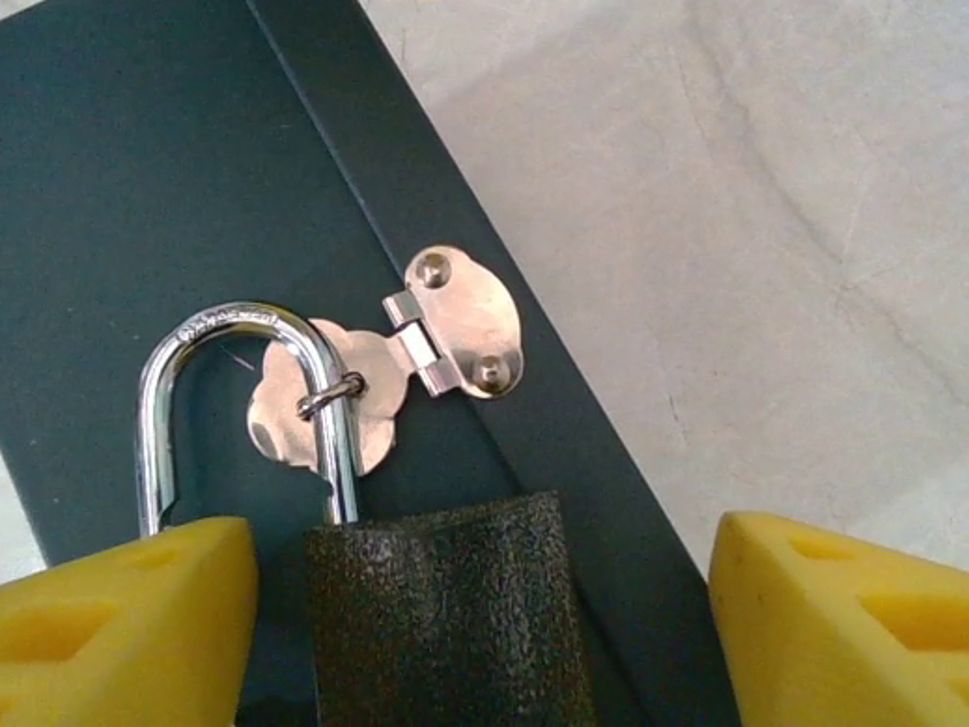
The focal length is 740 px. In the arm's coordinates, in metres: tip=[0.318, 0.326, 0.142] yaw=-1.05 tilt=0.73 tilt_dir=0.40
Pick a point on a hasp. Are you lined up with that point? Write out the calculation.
Hasp: at (445, 337)
Going straight down, the gripper lands at: (482, 557)
Gap right in the image: about -0.005 m
Gap up in the image: about 0.028 m
Image right, in the arm's axes = (cos(yaw), sin(yaw)) = (cos(-1.05), sin(-1.05)) = (0.498, -0.867)
Image up, in the arm's axes = (-sin(yaw), cos(yaw)) = (0.867, 0.498)
Move = gap right * image right + gap up * image up = -0.005 * (0.498, -0.867) + 0.028 * (0.867, 0.498) = (0.022, 0.018) m
Target = tip + move = (0.318, 0.326) + (0.022, 0.018) = (0.340, 0.344) m
Distance to move = sqrt(0.022^2 + 0.018^2) = 0.028 m
Lined up (within 0.02 m)? 0.028 >= 0.02, so no
